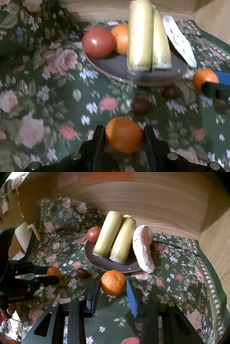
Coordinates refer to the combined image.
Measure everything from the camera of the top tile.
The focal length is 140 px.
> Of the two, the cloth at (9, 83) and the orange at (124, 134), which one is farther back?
the cloth
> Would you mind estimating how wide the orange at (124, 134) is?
3.3 cm
